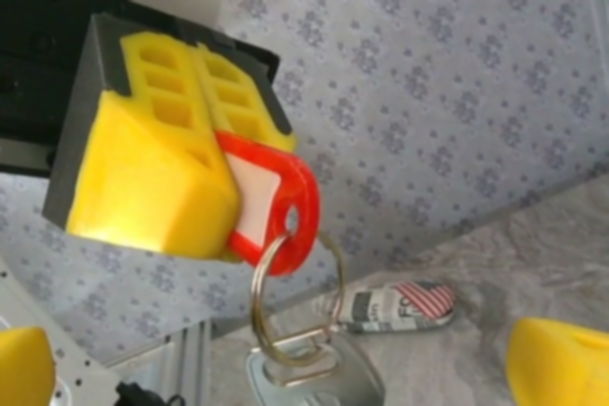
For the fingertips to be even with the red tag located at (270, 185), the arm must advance 1.2 centimetres.
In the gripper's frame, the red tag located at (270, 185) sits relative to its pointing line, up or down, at 2.8 centimetres up.
